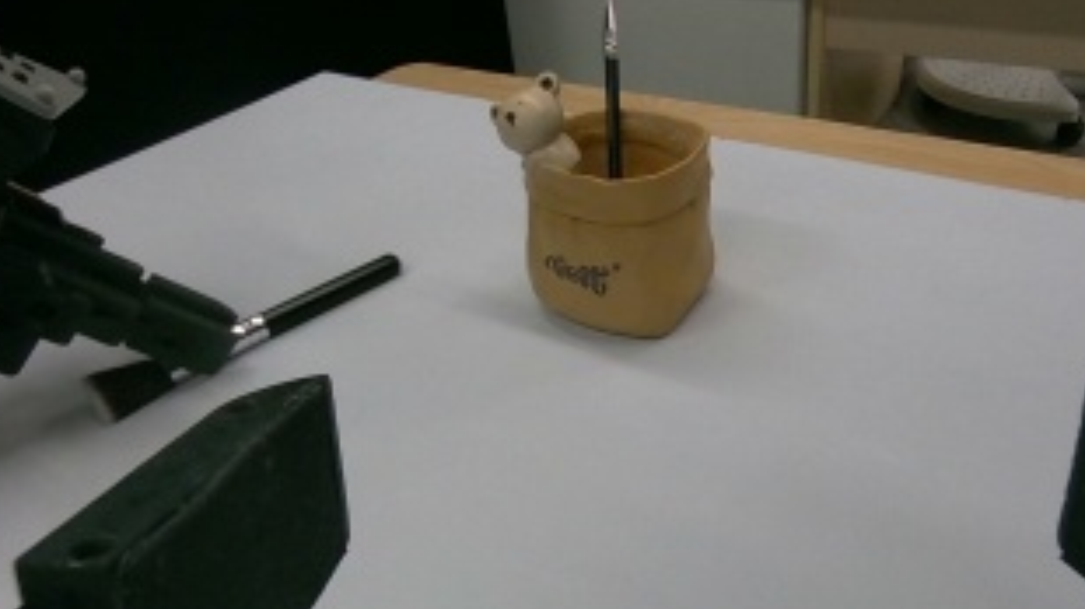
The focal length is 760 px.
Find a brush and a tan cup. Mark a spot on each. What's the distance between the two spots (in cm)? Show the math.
Brush: at (124, 386), depth: about 32.1 cm
Tan cup: at (621, 253), depth: about 30.4 cm
Gap across the image: about 21.8 cm
Depth gap = 32.1 - 30.4 = 1.7 cm
Distance = sqrt(gap across the image^2 + depth gap^2) = sqrt(21.8^2 + 1.7^2) = 21.9 cm
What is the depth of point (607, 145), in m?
0.340
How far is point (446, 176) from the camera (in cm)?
48.6
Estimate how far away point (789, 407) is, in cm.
29.1
